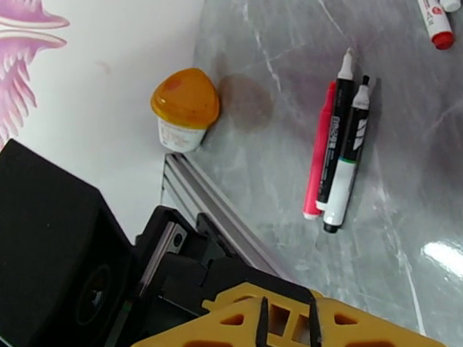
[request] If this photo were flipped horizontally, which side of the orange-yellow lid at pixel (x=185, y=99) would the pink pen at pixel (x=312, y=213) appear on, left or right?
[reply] left
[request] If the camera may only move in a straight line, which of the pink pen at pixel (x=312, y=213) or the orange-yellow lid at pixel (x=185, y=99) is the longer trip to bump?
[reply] the orange-yellow lid
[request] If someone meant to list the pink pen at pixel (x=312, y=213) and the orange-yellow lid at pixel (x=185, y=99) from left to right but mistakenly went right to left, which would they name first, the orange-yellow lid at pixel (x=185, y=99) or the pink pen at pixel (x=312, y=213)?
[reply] the pink pen
